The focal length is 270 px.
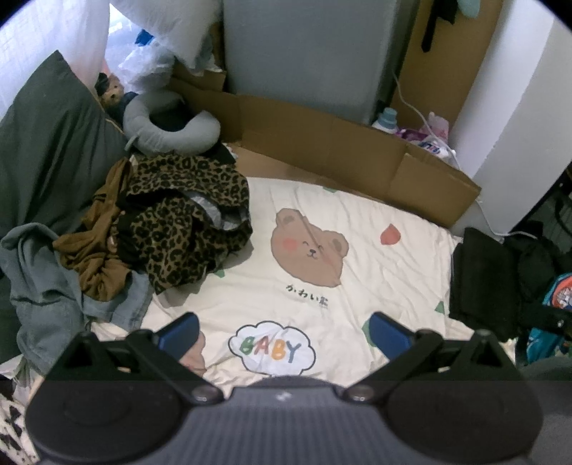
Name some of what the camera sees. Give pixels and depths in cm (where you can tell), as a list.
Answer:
- folded black garment [478,278]: 57.0 cm
- dark grey pillow [46,154]
- brown garment [93,261]: 49.7 cm
- cream bear-print blanket [358,229]: 65.7 cm
- leopard-print garment [185,221]: 50.6 cm
- cardboard wall [339,143]: 67.4 cm

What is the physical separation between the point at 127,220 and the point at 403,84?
89.1cm

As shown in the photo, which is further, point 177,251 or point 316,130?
point 316,130

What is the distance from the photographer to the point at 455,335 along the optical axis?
20.25 inches

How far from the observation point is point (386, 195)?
2.318ft

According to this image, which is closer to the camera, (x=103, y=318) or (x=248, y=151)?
(x=103, y=318)

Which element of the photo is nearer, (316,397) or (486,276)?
(316,397)

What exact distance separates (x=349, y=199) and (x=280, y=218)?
202 mm

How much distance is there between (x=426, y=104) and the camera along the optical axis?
684 mm

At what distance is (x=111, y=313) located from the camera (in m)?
0.49

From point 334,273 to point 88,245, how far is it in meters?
0.59

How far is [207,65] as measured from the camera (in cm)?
59.2

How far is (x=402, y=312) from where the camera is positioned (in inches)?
21.82

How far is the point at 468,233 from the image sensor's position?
62.9cm

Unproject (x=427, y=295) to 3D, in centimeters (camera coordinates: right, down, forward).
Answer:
(35.7, 11.3, 57.3)

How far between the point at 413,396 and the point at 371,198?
759 mm

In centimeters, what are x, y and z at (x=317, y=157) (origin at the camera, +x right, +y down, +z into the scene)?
(10.4, -27.8, 74.8)

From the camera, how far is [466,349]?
75 millimetres
